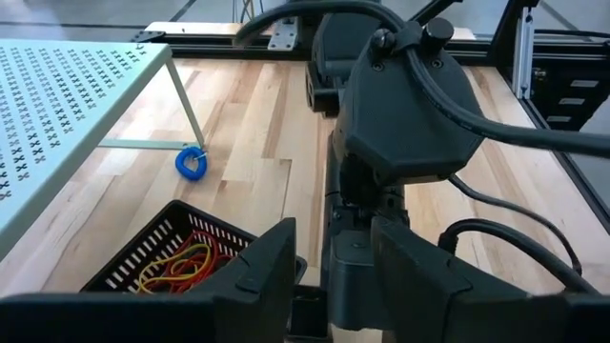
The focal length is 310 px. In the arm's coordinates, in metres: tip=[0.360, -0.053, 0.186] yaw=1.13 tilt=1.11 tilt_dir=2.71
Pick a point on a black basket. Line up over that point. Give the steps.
Black basket: pixel (181, 257)
Where the gripper would land: (331, 280)
Error right in the image ~ -0.142 m
Error up in the image ~ 0.092 m
Image right, in the arm's axes = (cos(yaw), sin(yaw)) = (cos(1.13), sin(1.13)) = (0.427, 0.904)
Image up, in the arm's axes = (-sin(yaw), cos(yaw)) = (-0.904, 0.427)
Move = error right * image right + error up * image up = -0.142 * (0.427, 0.904) + 0.092 * (-0.904, 0.427) = (-0.144, -0.089) m
Target = tip + move = (0.360, -0.053) + (-0.144, -0.089) = (0.216, -0.142) m
Length of the move = sqrt((-0.144)**2 + (-0.089)**2) = 0.169 m
Lined up already (within 0.02 m)? 0.169 >= 0.02, so no
